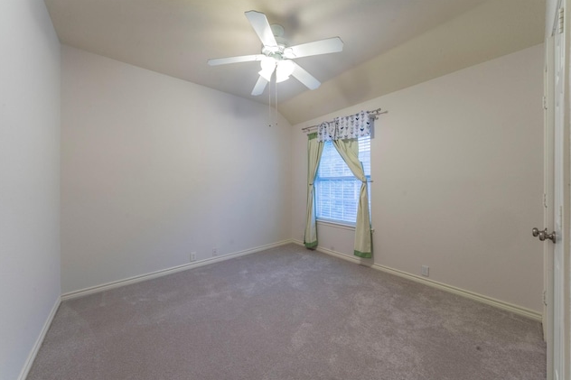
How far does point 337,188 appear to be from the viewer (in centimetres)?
378

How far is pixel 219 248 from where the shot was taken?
3449 mm

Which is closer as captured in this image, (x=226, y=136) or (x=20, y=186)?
(x=20, y=186)

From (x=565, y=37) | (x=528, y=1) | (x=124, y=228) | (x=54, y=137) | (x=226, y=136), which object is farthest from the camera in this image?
(x=226, y=136)

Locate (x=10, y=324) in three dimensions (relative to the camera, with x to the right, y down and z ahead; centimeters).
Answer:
(-154, 75, 126)

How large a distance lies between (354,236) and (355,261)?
378 mm

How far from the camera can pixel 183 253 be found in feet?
10.2

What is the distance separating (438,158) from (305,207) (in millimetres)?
2239

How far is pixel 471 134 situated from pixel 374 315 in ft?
6.81

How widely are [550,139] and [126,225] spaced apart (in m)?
3.80

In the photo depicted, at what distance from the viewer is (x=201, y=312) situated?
211 centimetres

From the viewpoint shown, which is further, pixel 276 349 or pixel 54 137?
pixel 54 137

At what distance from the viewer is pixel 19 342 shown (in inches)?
53.3

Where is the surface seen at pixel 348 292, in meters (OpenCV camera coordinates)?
(0.69, 1.14, 2.49)

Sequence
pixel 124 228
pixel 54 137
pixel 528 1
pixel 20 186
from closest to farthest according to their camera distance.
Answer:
pixel 20 186 → pixel 528 1 → pixel 54 137 → pixel 124 228

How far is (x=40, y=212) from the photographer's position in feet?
5.68

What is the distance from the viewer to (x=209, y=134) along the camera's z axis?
10.9 feet

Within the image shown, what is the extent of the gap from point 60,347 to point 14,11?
88.8 inches

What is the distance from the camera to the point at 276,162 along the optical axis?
421 centimetres

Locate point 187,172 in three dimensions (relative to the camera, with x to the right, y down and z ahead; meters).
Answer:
(-1.37, -0.24, 3.13)

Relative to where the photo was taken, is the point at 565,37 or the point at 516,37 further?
the point at 516,37

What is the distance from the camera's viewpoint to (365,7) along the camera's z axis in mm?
1840

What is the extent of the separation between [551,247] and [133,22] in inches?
139
